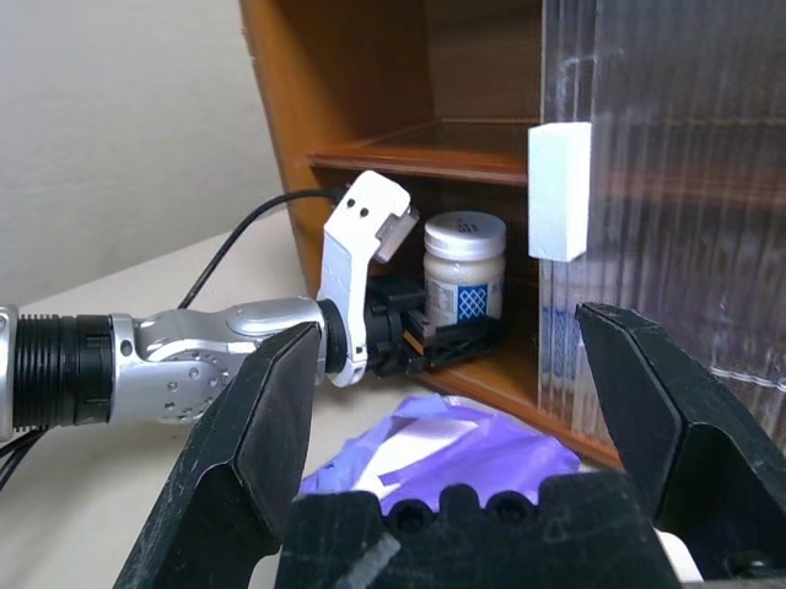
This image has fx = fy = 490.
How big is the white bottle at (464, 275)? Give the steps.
Actual size ≈ 7.0 cm
Edge pixels: (464, 211), (464, 320)
Apparent size = 320 − 211 = 109 px
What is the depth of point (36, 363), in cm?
20.9
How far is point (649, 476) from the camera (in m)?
0.075
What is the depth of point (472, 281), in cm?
29.1
